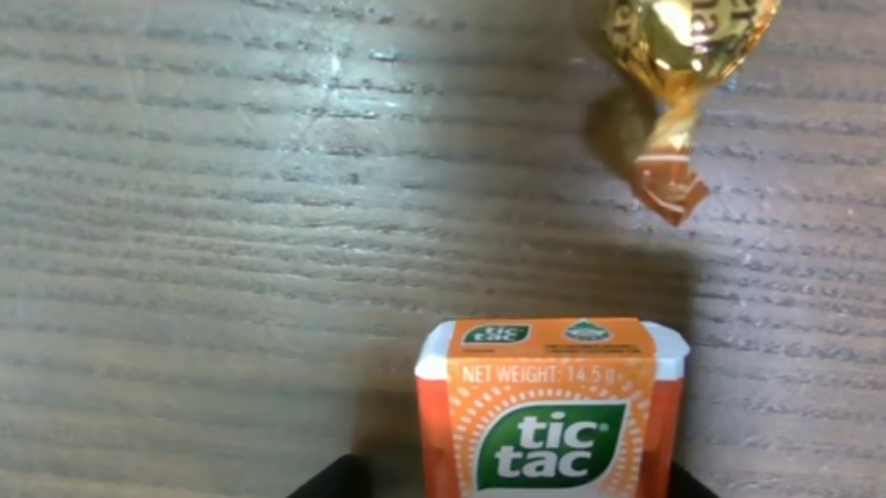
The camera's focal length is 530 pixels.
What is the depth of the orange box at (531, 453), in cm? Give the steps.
Physical size: about 3.5 cm
Edges: (423, 453), (672, 453)
Size in the image = 672 - 423 = 249 px
Depth = focal length * physical size / size in the image = 530 * 3.5 / 249 = 7.4 cm
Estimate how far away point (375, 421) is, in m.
0.092
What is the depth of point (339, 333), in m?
0.085
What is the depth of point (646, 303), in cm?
8.4
